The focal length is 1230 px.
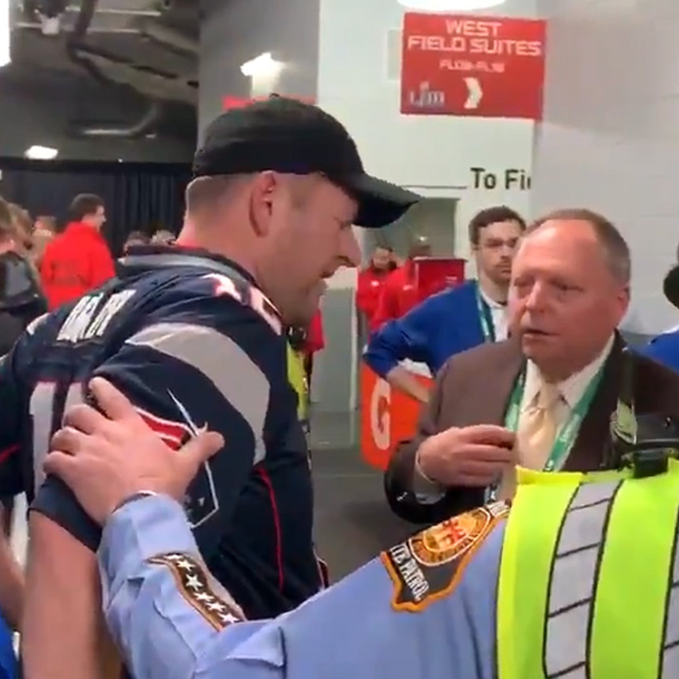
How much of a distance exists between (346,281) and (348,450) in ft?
6.67

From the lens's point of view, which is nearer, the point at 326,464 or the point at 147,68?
the point at 326,464

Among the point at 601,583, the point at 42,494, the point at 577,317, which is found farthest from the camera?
the point at 577,317

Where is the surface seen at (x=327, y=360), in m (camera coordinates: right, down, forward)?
(-0.10, 0.17, 10.24)

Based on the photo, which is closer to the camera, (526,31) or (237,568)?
(237,568)

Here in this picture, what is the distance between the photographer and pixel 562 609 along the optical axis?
647 millimetres

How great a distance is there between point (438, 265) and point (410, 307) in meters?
0.32

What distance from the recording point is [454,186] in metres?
9.86

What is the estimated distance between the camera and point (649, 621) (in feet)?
2.08

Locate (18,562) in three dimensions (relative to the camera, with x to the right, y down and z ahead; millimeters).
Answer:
(-382, 265, 1461)

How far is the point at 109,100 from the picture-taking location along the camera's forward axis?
19437 millimetres

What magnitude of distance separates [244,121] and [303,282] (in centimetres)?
18

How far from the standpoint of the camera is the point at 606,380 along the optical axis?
207 centimetres

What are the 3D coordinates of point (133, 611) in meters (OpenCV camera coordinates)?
(-0.14, 0.18, 0.81)

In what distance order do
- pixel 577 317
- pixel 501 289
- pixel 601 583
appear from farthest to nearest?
pixel 501 289 > pixel 577 317 > pixel 601 583

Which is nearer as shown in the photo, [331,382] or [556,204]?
[556,204]

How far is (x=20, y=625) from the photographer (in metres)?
1.10

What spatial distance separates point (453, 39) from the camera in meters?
7.21

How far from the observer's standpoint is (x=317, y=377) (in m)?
10.3

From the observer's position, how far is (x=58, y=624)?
1.04m

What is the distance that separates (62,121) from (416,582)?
19656mm

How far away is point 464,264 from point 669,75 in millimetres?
1929

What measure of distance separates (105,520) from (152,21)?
47.8ft
